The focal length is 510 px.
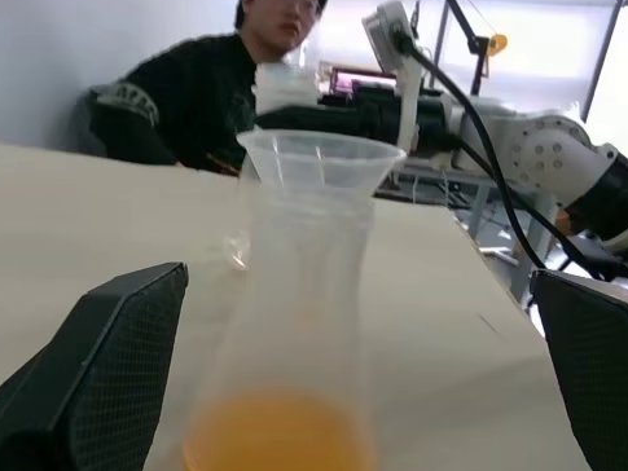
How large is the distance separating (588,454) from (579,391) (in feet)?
0.03

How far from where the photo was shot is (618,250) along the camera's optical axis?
363 millimetres

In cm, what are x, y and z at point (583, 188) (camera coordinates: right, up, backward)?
(18.8, 3.3, -35.3)

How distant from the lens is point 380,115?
33.2 centimetres

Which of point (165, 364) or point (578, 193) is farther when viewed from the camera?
point (578, 193)

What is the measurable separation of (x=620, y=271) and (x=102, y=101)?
2.847 ft

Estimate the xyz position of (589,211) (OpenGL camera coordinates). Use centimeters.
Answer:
(19.7, 1.7, -36.1)

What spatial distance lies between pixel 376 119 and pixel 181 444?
0.22 meters

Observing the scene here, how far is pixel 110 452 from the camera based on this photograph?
2.57 inches

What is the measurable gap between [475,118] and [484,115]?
0.02 metres

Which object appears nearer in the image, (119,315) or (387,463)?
(119,315)

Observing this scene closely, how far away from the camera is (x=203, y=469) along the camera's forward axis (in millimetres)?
205

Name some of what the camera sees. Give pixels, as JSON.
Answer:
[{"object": "person", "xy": [236, 70]}, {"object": "bottle", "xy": [291, 326]}]

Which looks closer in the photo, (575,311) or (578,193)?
(575,311)

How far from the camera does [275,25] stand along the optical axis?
964 mm

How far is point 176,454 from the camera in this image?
214mm

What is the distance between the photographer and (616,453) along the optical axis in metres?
0.07

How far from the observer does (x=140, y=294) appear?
77mm
